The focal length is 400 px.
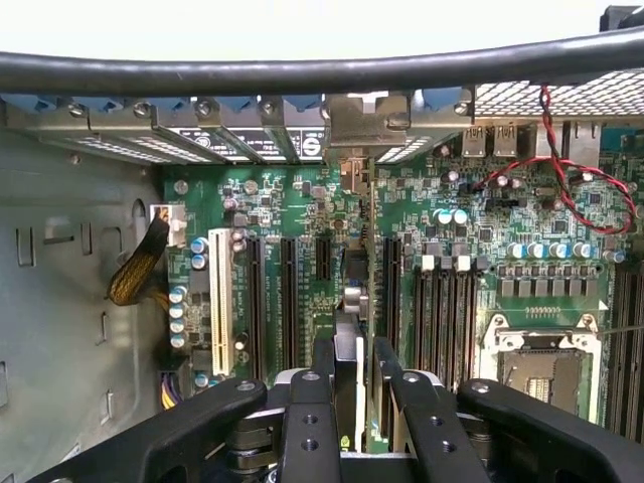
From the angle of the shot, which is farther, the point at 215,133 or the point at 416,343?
the point at 416,343

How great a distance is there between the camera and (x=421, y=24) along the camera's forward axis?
83 millimetres

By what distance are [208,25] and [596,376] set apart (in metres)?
0.29

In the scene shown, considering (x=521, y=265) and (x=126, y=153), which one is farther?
(x=521, y=265)

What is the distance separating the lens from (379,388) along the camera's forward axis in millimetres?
120

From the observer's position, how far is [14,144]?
5.08 inches

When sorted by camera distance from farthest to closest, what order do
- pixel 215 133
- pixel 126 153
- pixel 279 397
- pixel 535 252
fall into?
pixel 535 252 → pixel 126 153 → pixel 215 133 → pixel 279 397

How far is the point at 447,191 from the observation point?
236 mm

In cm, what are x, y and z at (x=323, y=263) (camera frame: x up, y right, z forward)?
(-1.0, 0.1, 23.4)

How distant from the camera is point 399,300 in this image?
23.9 centimetres

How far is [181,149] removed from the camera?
0.17 metres

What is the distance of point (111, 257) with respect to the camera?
0.636 feet

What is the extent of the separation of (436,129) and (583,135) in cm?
12.6

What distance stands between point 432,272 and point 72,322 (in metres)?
0.18

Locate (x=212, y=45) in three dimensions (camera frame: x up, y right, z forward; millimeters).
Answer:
(42, -23, 82)

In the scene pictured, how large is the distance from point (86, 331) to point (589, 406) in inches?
11.45

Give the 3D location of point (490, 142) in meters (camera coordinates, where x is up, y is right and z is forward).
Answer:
(0.059, 0.095, 0.222)

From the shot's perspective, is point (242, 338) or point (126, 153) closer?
point (126, 153)

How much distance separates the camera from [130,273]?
17.3 cm

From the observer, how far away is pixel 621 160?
0.773ft

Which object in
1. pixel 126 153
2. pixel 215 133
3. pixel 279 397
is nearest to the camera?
pixel 279 397

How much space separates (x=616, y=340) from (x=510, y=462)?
0.20 m

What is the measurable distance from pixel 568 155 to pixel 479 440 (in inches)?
6.73
